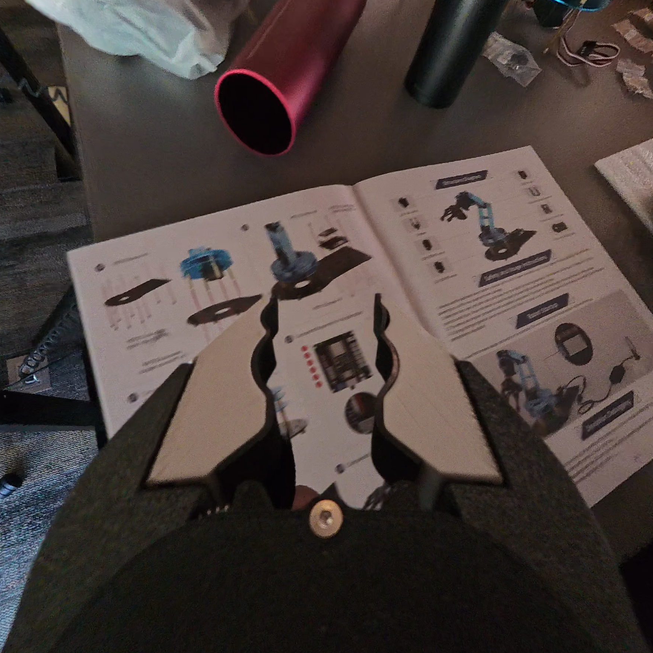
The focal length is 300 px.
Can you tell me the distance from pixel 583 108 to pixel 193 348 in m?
0.490

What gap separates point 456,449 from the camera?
0.067 m

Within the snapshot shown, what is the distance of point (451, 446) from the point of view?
0.068 metres

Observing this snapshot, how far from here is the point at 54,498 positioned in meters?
1.010

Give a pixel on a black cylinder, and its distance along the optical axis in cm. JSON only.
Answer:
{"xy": [452, 35], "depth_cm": 24.6}

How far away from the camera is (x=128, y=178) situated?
0.719ft

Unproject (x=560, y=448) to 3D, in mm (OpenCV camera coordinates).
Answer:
(163, 85, 206)

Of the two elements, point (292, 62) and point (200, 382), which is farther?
point (292, 62)

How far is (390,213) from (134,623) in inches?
10.13

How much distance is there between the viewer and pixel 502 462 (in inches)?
2.54

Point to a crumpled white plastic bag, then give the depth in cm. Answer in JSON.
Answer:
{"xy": [143, 11], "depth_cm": 20.7}

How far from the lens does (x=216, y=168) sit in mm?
234

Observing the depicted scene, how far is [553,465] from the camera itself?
2.51 inches

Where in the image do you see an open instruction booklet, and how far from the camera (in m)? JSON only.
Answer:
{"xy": [412, 285], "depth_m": 0.228}

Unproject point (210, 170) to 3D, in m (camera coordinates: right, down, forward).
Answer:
(-0.090, -0.121, 0.232)

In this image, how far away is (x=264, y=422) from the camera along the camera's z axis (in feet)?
0.240

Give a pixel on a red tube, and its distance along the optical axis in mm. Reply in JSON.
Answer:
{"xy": [286, 65], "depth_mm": 202}

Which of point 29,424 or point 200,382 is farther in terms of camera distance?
point 29,424

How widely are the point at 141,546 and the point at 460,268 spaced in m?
0.250

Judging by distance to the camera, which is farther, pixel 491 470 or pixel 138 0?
pixel 138 0

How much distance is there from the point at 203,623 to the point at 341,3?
0.366m

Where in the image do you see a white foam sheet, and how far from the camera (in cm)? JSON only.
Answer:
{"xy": [637, 177], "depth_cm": 31.2}
